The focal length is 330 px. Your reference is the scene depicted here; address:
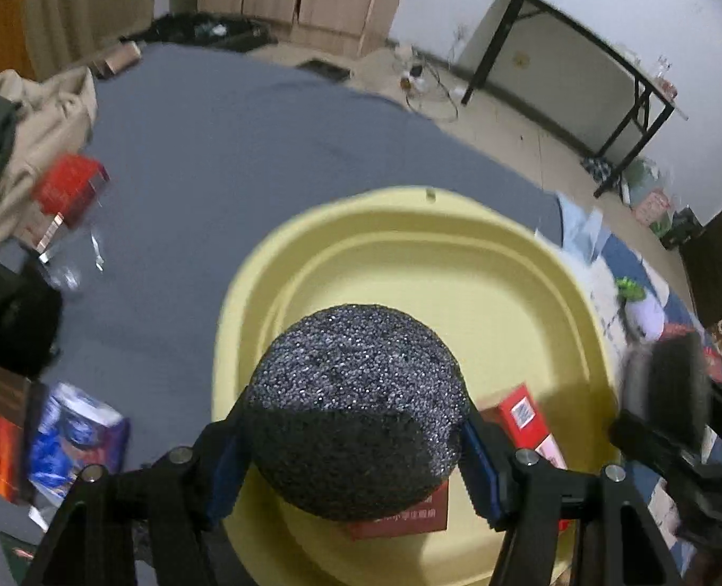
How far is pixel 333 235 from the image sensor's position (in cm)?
19.3

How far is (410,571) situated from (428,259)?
0.195m

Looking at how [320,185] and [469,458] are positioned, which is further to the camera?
[320,185]

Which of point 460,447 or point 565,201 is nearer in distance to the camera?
point 460,447

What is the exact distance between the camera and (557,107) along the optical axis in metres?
1.466

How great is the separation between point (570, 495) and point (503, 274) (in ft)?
0.617

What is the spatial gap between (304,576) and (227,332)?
123 millimetres

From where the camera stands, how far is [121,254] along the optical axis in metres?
0.175

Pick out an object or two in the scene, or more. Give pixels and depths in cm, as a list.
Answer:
- dark foam ball (355, 416): 8.6 cm

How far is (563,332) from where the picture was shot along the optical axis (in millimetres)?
215

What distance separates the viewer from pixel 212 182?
0.215 meters

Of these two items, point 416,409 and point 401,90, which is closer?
point 416,409

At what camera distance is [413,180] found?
0.855ft

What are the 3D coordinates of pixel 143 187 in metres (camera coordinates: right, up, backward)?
(-0.163, 0.083, -0.199)

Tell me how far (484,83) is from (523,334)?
194.3 cm

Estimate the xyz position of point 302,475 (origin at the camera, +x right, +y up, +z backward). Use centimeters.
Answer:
(-1.7, -5.4, -8.5)

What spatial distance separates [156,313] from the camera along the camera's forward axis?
0.553 ft

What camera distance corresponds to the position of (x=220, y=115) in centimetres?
24.4
